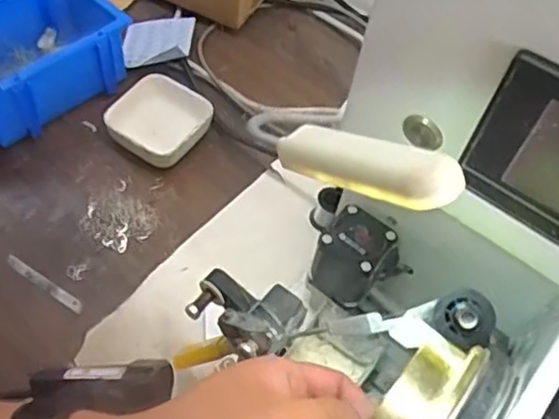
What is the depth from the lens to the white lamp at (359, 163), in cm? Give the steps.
Opposite edges: (277, 145), (464, 190)
True span across the view ≈ 7.8 cm
Apparent span = √((464 − 277)² + (190 − 145)²) = 192 px
Focal length ≈ 640 px
Depth = focal length × true span ÷ apparent span = 640 × 7.8 ÷ 192 = 26.0 cm
